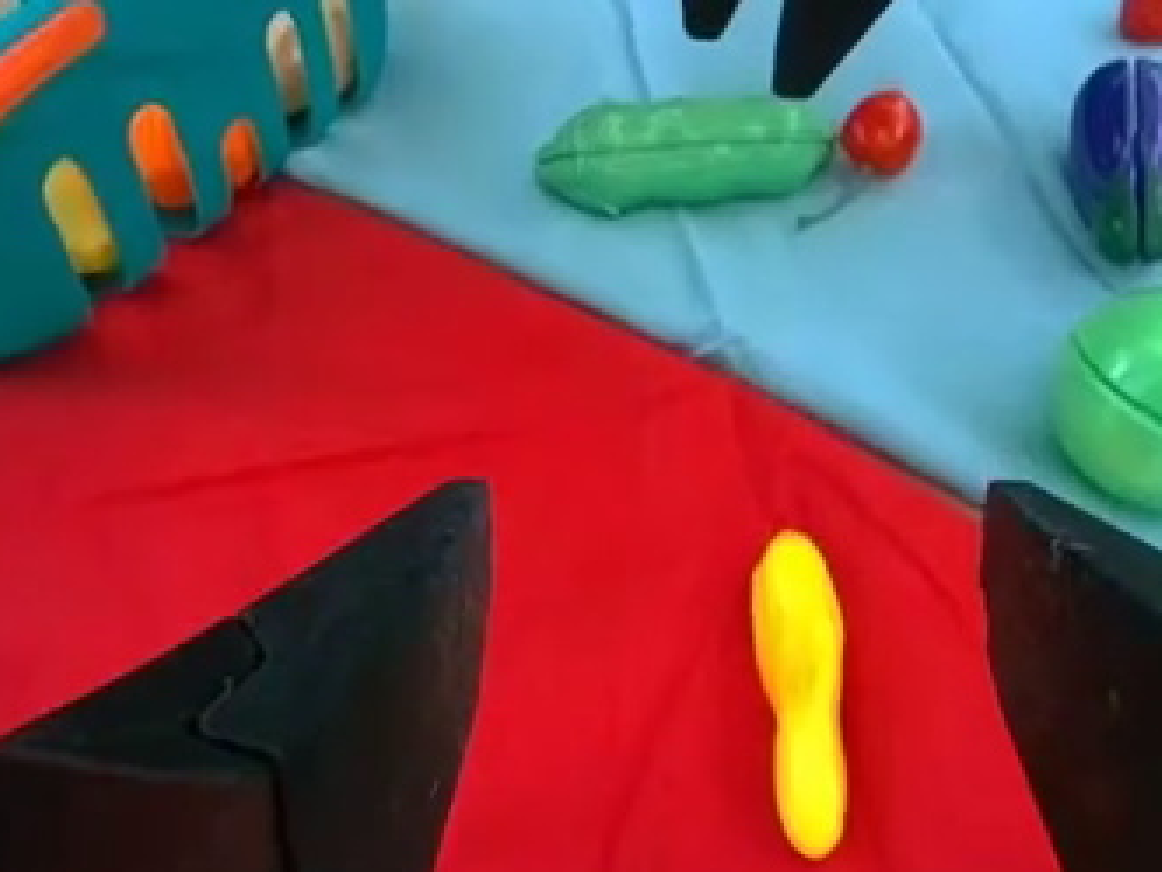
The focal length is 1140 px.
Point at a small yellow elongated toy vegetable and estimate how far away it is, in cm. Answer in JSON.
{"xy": [792, 590], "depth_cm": 23.0}
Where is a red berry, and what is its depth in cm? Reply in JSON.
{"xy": [1153, 19], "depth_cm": 39.1}
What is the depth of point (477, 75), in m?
0.403
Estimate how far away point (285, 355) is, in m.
0.304
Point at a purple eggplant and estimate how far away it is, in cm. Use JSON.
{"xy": [1128, 162], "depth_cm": 31.2}
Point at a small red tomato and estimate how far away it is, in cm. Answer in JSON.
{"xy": [880, 134], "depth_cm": 34.1}
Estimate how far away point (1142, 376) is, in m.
0.240
